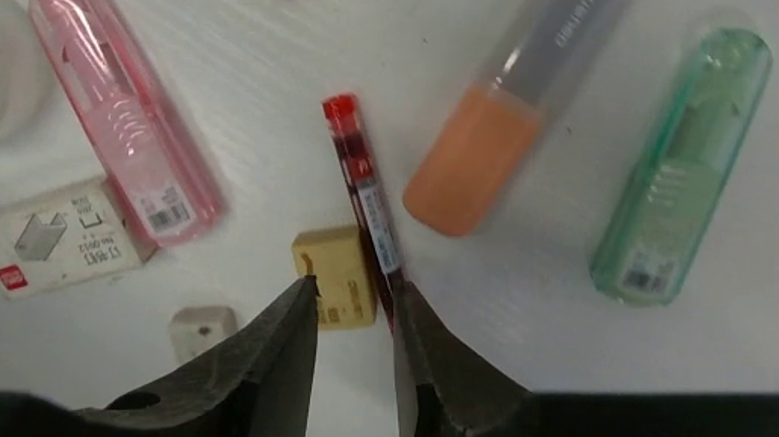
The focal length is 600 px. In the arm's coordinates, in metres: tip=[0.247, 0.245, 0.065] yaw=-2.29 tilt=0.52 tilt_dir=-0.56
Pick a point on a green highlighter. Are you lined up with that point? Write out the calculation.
Green highlighter: pixel (643, 259)
Going straight down, the gripper lands at: (370, 232)
Gap right in the image ≈ 0.083 m
Gap up in the image ≈ -0.006 m
Image right, in the arm's axes = (cos(yaw), sin(yaw)) = (cos(-2.29), sin(-2.29)) = (-0.659, -0.752)
Image up, in the arm's axes = (-sin(yaw), cos(yaw)) = (0.752, -0.659)
Move = gap right * image right + gap up * image up = 0.083 * (-0.659, -0.752) + (-0.006) * (0.752, -0.659) = (-0.059, -0.058) m
Goal = tip + move = (0.247, 0.245) + (-0.059, -0.058) = (0.188, 0.187) m
Distance to move = sqrt((-0.059)^2 + (-0.058)^2) = 0.083 m
Lined up (within 0.02 m)? 0.083 >= 0.02, so no
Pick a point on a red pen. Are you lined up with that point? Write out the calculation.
Red pen: pixel (384, 260)
Going straight down, the gripper lands at: (370, 232)
Gap right in the image ≈ 0.004 m
Gap up in the image ≈ -0.009 m
Image right, in the arm's axes = (cos(yaw), sin(yaw)) = (cos(-2.29), sin(-2.29)) = (-0.659, -0.752)
Image up, in the arm's axes = (-sin(yaw), cos(yaw)) = (0.752, -0.659)
Move = gap right * image right + gap up * image up = 0.004 * (-0.659, -0.752) + (-0.009) * (0.752, -0.659) = (-0.009, 0.003) m
Goal = tip + move = (0.247, 0.245) + (-0.009, 0.003) = (0.238, 0.248) m
Distance to move = sqrt((-0.009)^2 + 0.003^2) = 0.009 m
Lined up (within 0.02 m)? 0.009 < 0.02, so yes
